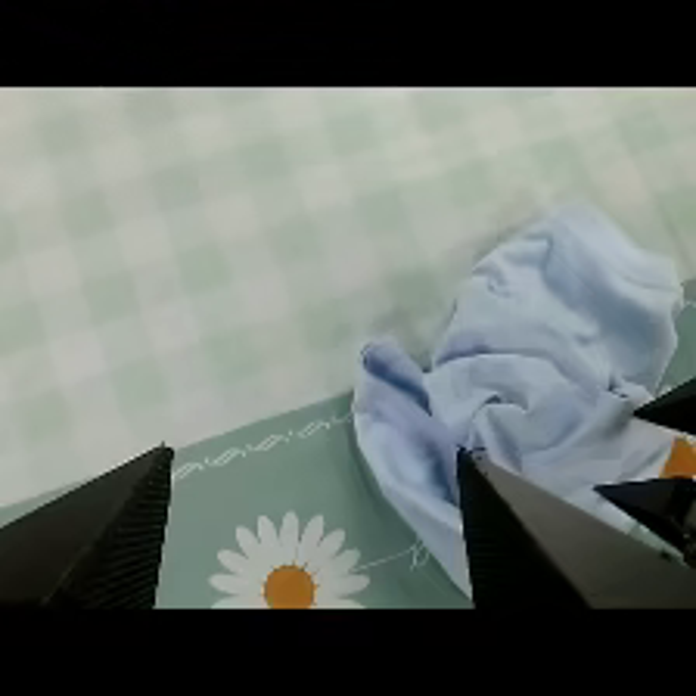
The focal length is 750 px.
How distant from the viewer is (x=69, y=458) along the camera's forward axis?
58.2 cm

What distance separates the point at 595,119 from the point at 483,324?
0.694 feet

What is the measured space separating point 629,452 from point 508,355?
0.383 feet

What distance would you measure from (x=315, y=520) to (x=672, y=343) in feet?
1.046

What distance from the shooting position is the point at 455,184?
2.065ft

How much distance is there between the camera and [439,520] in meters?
0.552

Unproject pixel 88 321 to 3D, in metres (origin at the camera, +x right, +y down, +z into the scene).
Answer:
(-0.190, -0.031, 0.603)

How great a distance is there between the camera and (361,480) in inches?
22.79

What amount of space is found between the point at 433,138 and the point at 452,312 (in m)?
0.155

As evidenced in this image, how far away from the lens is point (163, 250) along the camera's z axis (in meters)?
0.615

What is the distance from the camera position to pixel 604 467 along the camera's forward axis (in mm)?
568

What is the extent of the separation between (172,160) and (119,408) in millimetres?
215

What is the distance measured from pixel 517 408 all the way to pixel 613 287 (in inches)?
5.32

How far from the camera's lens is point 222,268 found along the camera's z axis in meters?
0.612

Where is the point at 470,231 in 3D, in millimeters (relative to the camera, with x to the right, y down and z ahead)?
(122, -107, 621)

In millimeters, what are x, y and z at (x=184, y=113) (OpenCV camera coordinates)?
(-120, -212, 641)

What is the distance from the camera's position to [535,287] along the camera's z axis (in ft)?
2.005

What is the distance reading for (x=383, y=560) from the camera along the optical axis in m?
0.567
